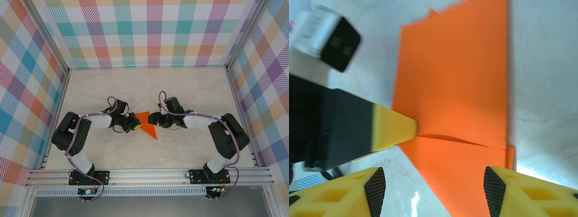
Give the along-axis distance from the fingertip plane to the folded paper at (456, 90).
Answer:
approximately 0.062 meters
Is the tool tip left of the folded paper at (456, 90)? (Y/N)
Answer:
Y
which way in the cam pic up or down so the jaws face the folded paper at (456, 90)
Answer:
up
